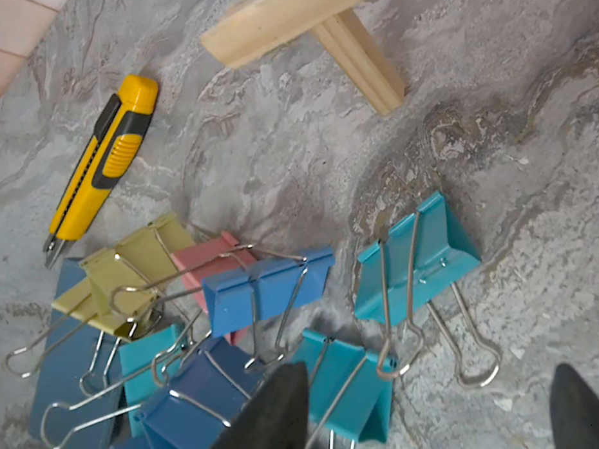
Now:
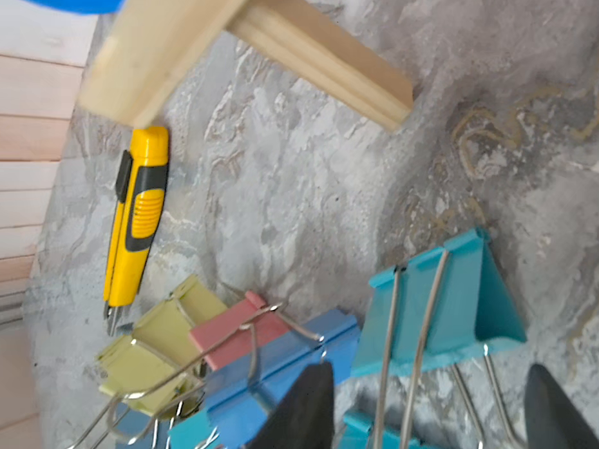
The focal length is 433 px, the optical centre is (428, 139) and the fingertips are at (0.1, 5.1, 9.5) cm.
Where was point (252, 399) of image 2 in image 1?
[251, 290]
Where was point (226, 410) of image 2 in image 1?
[229, 297]
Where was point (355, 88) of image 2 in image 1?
[370, 79]
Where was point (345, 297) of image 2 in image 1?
[317, 240]
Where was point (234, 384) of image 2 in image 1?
[236, 278]
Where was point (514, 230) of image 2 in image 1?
[461, 197]
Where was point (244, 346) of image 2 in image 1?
[227, 267]
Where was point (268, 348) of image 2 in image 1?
[260, 262]
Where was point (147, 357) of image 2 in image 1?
[126, 269]
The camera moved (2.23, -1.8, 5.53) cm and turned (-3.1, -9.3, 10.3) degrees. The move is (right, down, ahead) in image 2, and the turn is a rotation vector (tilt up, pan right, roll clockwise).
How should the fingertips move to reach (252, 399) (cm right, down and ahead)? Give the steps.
Match in image 1: (251, 290)
Lens distortion: small
Without the rotation = (251, 290) rotated by (3.1, 9.3, -10.3) degrees = (356, 279)
Shift in y = 279 - 399 = -120 px
Pixels from centre = 279 - 139 = 140 px
Depth = (focal length * move down - pixels from centre * move ahead) / shift = (433 * (-1.8) - 140 * 5.53) / (-120) = (-779.4 - 774.2) / (-120) = -1553.6 / (-120) = 12.9 cm
Right of the camera ≈ -5.2 cm
Down from the camera ≈ 7.2 cm
From the fingertips = (right, down, depth) - fingertips = (-5.2, 7.2, 12.9) - (0.1, 5.1, 9.5) = (-5.3, 2.1, 3.4) cm
Would the fingertips close on that exact spot? no
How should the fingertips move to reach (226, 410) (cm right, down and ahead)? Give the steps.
Match in image 1: (229, 297)
Lens distortion: small
Without the rotation = (229, 297) rotated by (3.1, 9.3, -10.3) degrees = (338, 288)
Shift in y = 288 - 410 = -122 px
Pixels from centre = 288 - 139 = 149 px
Depth = (focal length * move down - pixels from centre * move ahead) / shift = (433 * (-1.8) - 149 * 5.53) / (-122) = (-779.4 - 823.97) / (-122) = -1603.37 / (-122) = 13.1 cm
Right of the camera ≈ -6.1 cm
Down from the camera ≈ 7.7 cm
From the fingertips = (right, down, depth) - fingertips = (-6.1, 7.7, 13.1) - (0.1, 5.1, 9.5) = (-6.2, 2.6, 3.6) cm
Would the fingertips close on that exact spot? no
